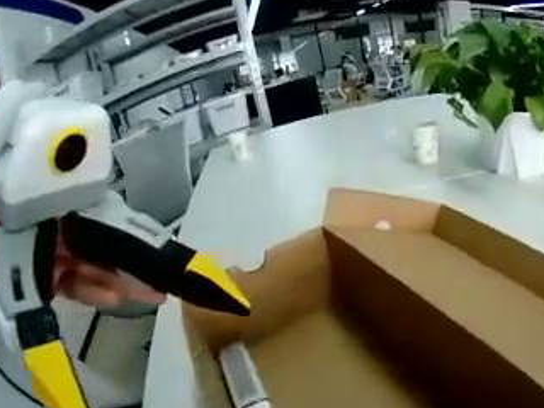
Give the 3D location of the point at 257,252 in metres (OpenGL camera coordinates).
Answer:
(-0.022, -0.072, -0.539)

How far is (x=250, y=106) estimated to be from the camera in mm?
2478

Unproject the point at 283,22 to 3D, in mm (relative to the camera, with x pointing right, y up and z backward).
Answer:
(-23, 3288, -5933)

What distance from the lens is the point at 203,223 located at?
0.737 metres

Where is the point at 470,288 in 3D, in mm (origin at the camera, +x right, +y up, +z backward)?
(154, -63, -243)

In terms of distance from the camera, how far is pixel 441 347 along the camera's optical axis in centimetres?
20.0

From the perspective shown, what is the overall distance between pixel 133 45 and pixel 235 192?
9.718 feet

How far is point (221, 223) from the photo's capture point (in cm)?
70.0

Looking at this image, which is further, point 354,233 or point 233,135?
point 233,135

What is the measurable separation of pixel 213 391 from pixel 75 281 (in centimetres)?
12.9

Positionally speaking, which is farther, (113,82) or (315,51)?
(315,51)

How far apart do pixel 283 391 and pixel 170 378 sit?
0.143 m

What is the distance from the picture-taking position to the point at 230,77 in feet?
16.776

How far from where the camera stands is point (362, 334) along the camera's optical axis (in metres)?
0.308

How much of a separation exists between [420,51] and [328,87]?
16.894 ft

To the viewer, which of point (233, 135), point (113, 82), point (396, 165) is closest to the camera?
point (396, 165)

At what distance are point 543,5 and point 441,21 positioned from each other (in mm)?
1911

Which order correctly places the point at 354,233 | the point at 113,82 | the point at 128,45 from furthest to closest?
the point at 113,82, the point at 128,45, the point at 354,233

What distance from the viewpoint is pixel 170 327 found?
432 millimetres

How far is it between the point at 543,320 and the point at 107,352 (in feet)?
6.267

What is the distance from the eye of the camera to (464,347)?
0.575 ft

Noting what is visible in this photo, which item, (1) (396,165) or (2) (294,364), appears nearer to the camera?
(2) (294,364)

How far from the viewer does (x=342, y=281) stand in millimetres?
336
